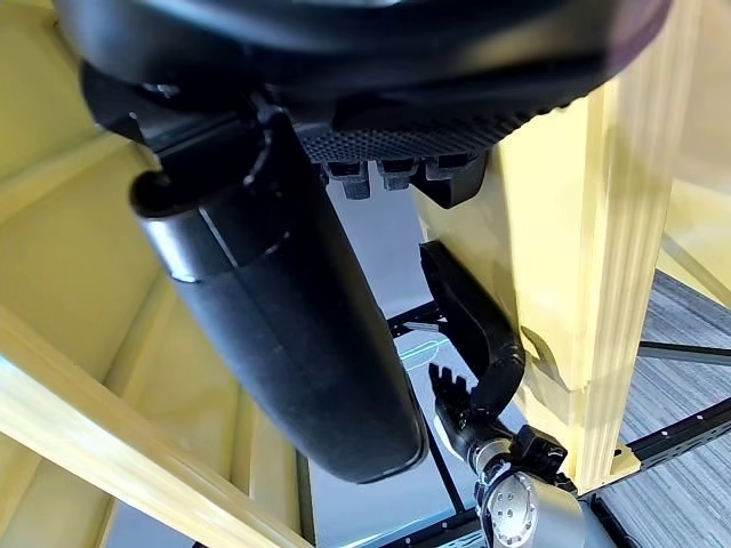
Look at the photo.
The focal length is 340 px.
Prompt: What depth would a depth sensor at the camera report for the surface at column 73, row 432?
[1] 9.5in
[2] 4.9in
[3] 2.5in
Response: 2

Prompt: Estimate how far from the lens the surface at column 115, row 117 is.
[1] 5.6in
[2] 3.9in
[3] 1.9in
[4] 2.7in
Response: 3

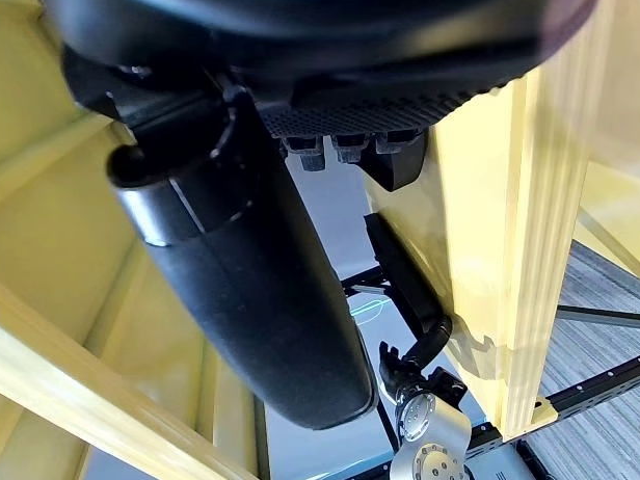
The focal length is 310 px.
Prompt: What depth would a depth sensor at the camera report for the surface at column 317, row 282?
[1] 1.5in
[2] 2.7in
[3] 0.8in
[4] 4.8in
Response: 2

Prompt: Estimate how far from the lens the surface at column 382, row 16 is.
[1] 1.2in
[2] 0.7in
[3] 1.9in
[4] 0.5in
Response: 3

